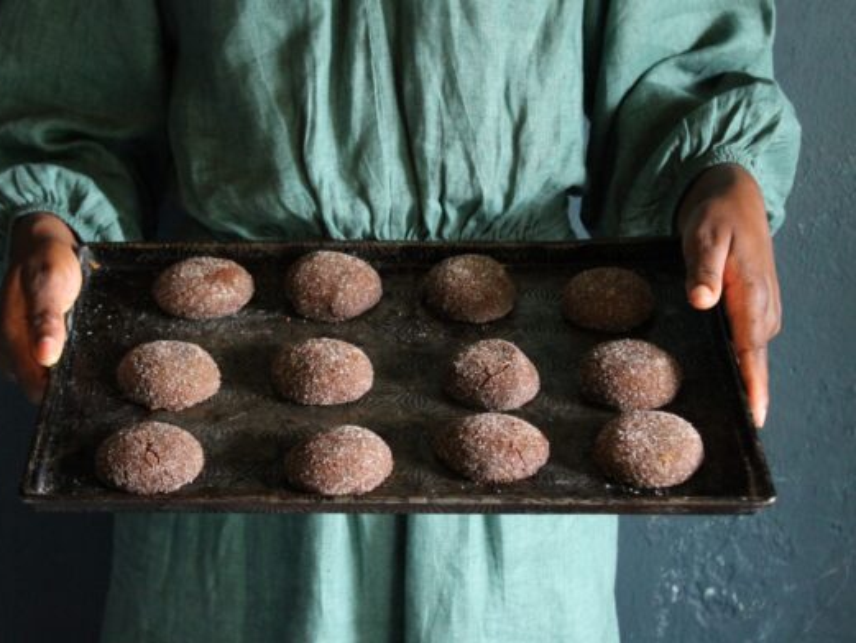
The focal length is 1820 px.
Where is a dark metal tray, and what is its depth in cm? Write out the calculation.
Pixel: (396, 390)
Edges: (55, 383), (738, 390)
Size in the image = √((738 − 55)² + (390 − 383)²) = 683 px
Actual size ≈ 39.0 cm
Depth = focal length × actual size ÷ size in the image = 1820 × 39.0 ÷ 683 = 103.9 cm
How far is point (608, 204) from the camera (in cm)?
112.6
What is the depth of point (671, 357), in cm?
103.9
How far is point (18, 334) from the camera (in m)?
1.055
